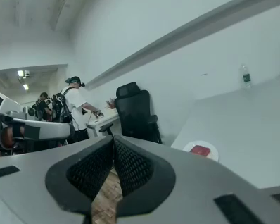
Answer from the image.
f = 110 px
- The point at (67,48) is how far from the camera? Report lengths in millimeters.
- 1853 millimeters.
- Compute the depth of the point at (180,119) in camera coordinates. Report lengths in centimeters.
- The camera is 129.3 centimeters from the point at (180,119).
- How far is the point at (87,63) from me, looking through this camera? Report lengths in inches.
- 68.4 inches or so.
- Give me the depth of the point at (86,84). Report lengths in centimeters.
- Around 200.4 centimeters.
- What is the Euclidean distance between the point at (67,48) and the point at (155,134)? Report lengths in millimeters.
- It comes to 2641 millimeters.
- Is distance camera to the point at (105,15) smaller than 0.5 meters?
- No
